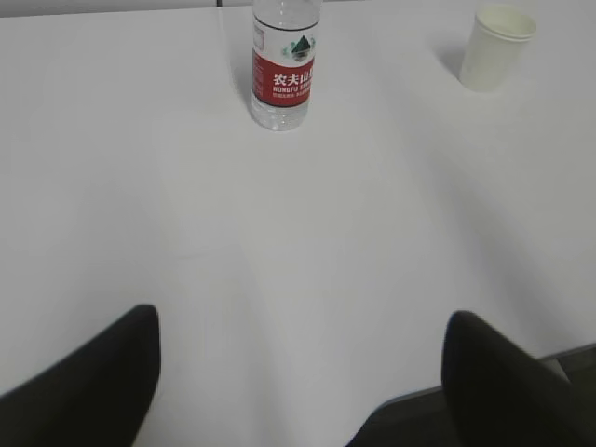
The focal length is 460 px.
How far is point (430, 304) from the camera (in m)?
0.376
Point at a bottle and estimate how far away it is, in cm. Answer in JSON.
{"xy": [284, 23], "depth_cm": 40.6}
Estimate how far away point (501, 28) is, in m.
0.544
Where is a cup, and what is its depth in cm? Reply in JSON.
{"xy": [504, 30], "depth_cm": 54.3}
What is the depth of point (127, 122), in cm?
48.8
